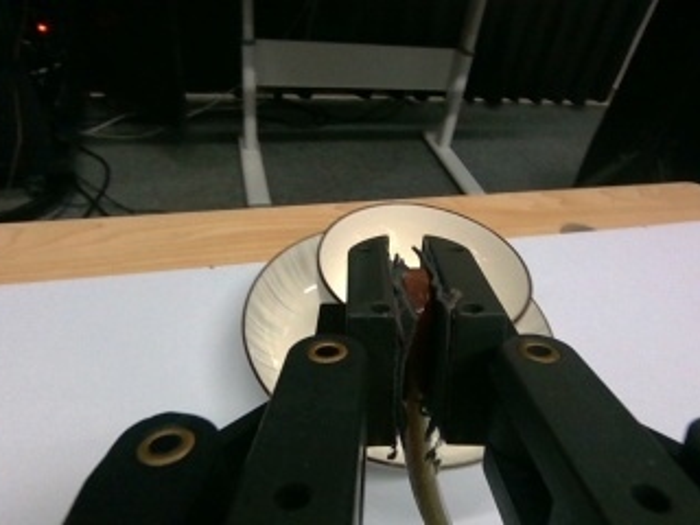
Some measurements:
the spot at (22, 152) distance from the bowl near (488, 246) = 4 ft
Euclidean the spot at (346, 99)–the spot at (576, 119) = 4 ft
Distance (the spot at (386, 160), the spot at (582, 60)) = 4 ft
